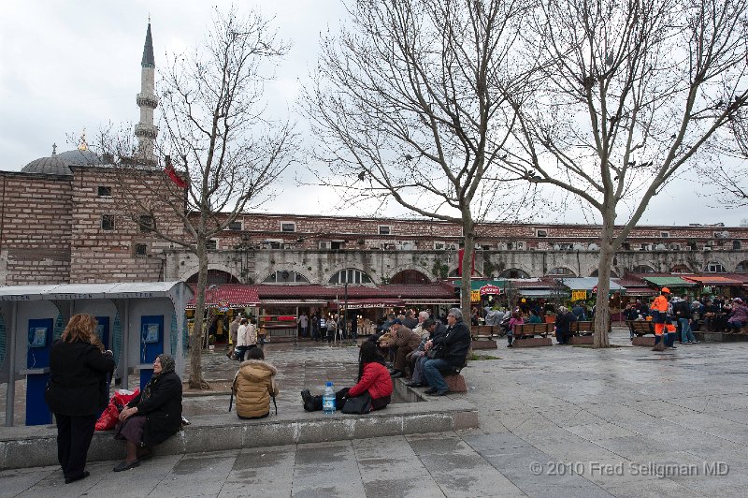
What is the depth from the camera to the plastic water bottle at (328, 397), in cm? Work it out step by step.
Edge pixels: (328, 381), (329, 414)
Physical size across the view: about 38.5 cm
Size in pixels = sqrt((329 - 328)^2 + (414 - 381)^2) = 33 px
Focal length: about 520 px
Distance = focal length * physical size / size in pixels = 520 * 38.5 / 33 = 606.7 cm
